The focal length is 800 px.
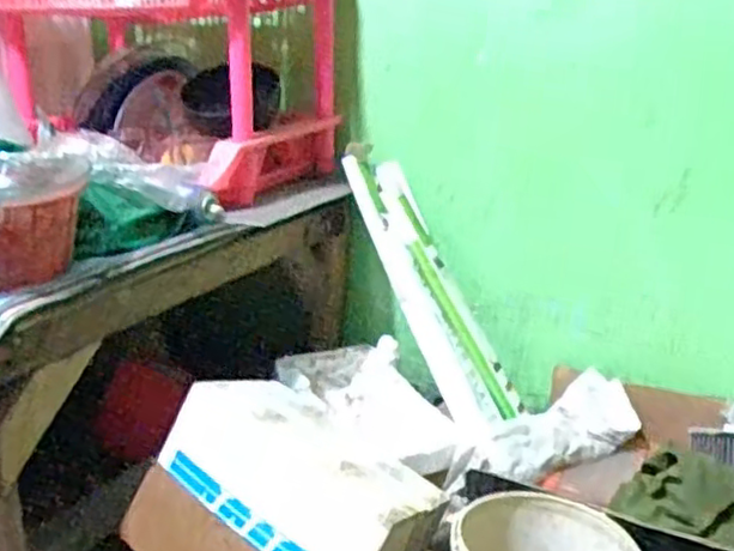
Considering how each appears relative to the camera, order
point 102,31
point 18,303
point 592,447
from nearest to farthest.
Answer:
point 18,303 → point 592,447 → point 102,31

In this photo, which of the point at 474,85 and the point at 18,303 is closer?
the point at 18,303

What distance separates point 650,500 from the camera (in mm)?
939

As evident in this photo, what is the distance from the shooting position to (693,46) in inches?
39.98

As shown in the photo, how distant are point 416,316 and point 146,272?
17.02 inches

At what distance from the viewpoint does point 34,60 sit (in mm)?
1177

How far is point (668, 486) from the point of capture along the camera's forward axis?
36.51 inches

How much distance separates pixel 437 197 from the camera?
124.6cm

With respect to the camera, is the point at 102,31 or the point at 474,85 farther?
the point at 102,31

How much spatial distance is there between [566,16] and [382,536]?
74.0 centimetres

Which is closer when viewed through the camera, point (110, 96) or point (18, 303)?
point (18, 303)

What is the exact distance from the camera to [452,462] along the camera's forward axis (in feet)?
3.514

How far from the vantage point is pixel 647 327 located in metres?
1.185

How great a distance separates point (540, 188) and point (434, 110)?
20.1cm

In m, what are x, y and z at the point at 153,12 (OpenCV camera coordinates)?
(-0.269, -0.333, 0.985)

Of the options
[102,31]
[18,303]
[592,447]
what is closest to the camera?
[18,303]

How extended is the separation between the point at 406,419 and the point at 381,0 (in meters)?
0.628

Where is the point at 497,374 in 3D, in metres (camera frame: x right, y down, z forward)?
(0.188, 0.143, 1.180)

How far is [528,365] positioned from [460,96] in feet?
1.399

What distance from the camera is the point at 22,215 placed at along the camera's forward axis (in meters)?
0.730

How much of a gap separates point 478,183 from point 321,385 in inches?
15.27

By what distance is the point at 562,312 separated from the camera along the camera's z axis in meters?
1.225

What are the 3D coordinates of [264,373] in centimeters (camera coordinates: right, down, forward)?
(-15.2, 14.3, 117.4)
